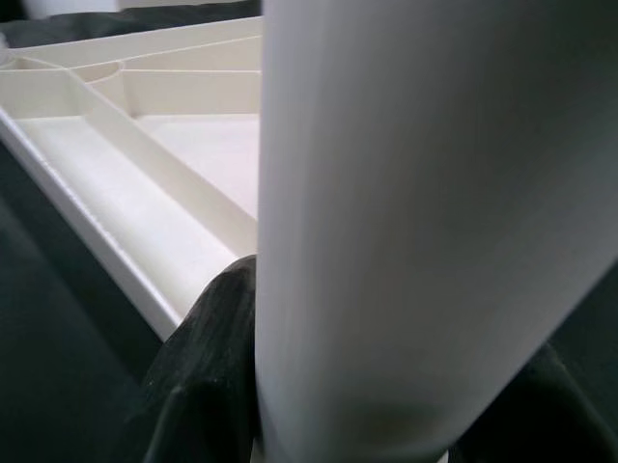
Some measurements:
Question: Judge whether the spot at pixel <278, 444> lies more than 4 cm away from the camera. True or false?
Answer: true

Question: 9.8 cm: is the spot at pixel <405, 192> farther than that from the camera? True or false?
Answer: false

Question: What is the true 3D distance from the spot at pixel <571, 198> to the spot at pixel <231, 287>?
Answer: Just about 5.3 cm.

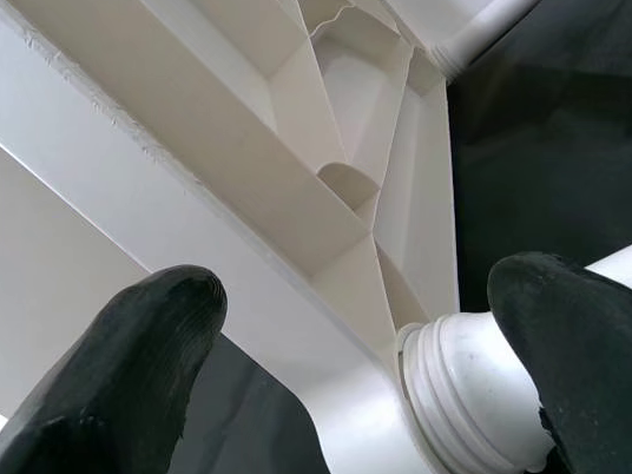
Question: Judge whether the spot at pixel <291, 282> lies more than 20 cm away from the camera. True or false?
Answer: false

Question: 20 cm: is the spot at pixel <226, 212> farther than that from the camera? True or false?
Answer: false

Question: What is the true 3D distance from the spot at pixel <183, 241> to the spot at pixel <226, 212>?
Answer: Just about 1.5 cm.

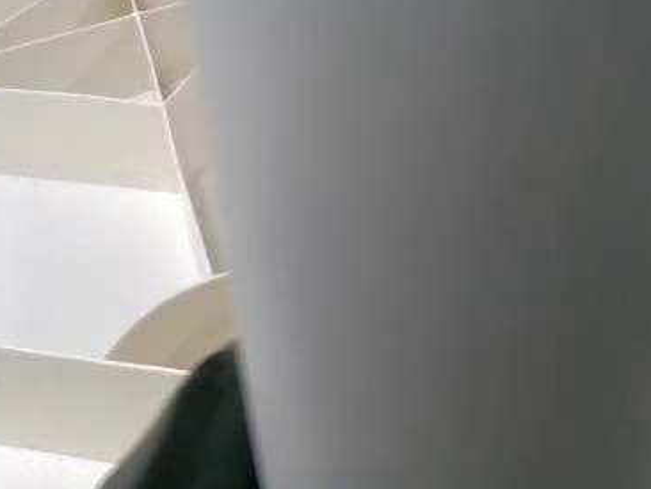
Question: Judge whether the spot at pixel <571, 137> lies more than 10 cm away from the camera. True or false?
Answer: false

Question: 3 cm: is the spot at pixel <207, 418> farther than that from the camera? True or false?
Answer: true

Question: What is the true 3D distance from the spot at pixel <493, 200> to the spot at pixel <571, 137>?
Answer: Just about 0.7 cm.

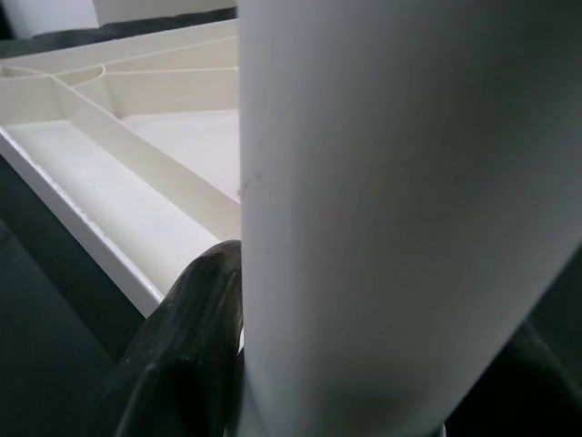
Question: Judge whether the spot at pixel <273, 396> lies more than 9.7 cm away from the camera. True or false?
Answer: false

Question: 11 cm: is the spot at pixel <275, 398> farther than that from the camera? True or false?
Answer: false

Question: What is the true 3D distance from the spot at pixel <131, 178> to the spot at pixel <526, 196>?
Answer: Just about 20.6 cm.

